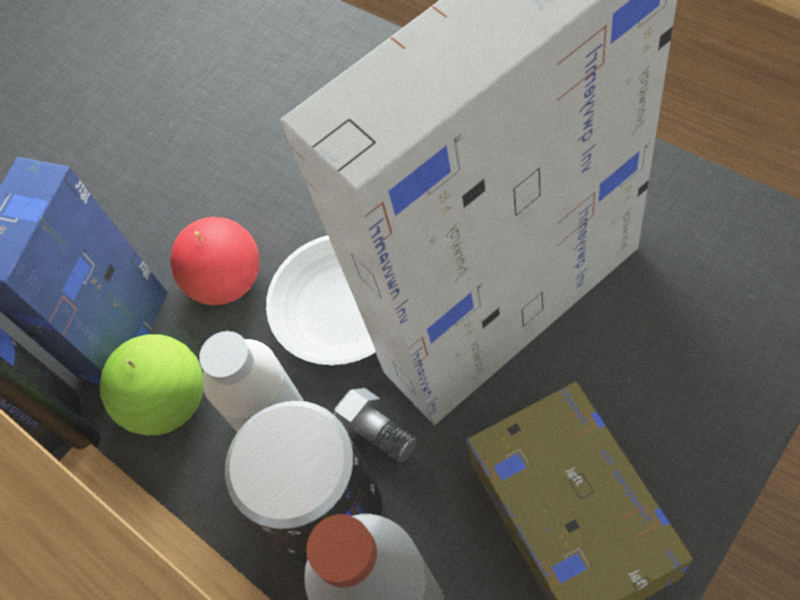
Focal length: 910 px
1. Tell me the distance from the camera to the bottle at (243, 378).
Around 558 millimetres
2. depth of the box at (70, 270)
Around 586 millimetres
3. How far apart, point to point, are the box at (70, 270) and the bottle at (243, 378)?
Around 136 millimetres
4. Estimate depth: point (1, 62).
Around 857 millimetres
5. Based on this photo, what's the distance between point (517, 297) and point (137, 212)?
Around 346 millimetres
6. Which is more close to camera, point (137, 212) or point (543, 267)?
Point (543, 267)
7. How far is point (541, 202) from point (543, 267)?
Around 73 millimetres
